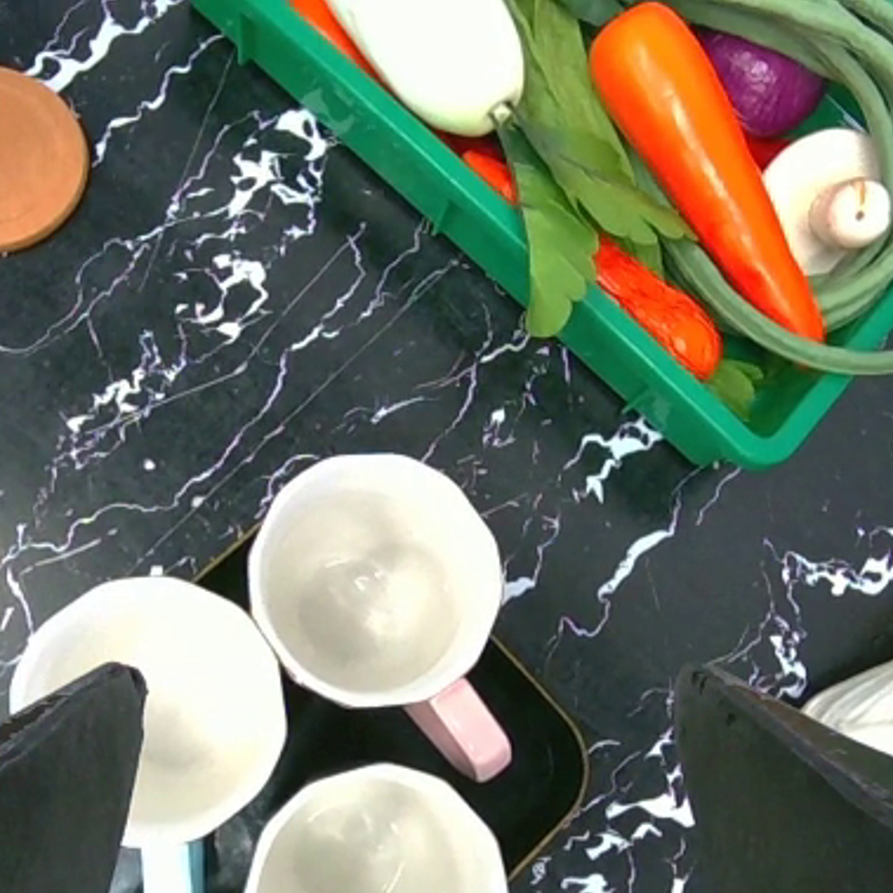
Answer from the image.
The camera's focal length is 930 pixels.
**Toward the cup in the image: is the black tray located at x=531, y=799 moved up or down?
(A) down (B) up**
B

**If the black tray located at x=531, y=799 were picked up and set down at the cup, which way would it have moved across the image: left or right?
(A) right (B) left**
B

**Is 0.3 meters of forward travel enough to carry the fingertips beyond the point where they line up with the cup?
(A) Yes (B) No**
A

